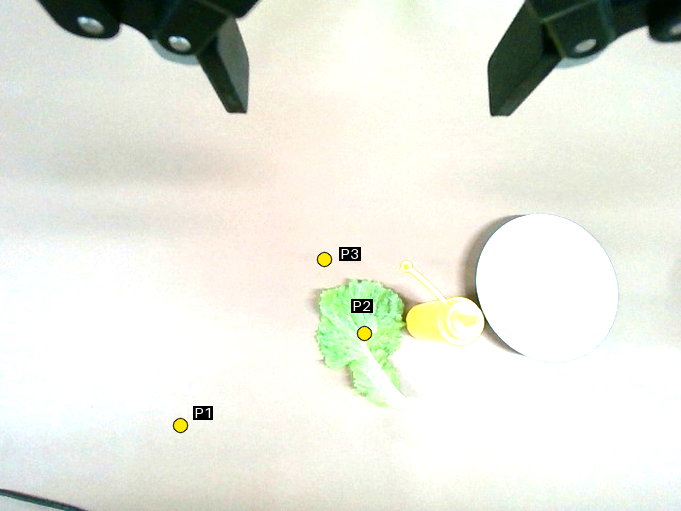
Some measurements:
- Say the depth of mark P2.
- approx. 522 millimeters
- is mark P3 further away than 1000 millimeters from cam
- no
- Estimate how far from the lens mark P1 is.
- approx. 503 millimeters
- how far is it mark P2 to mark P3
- approx. 113 millimeters
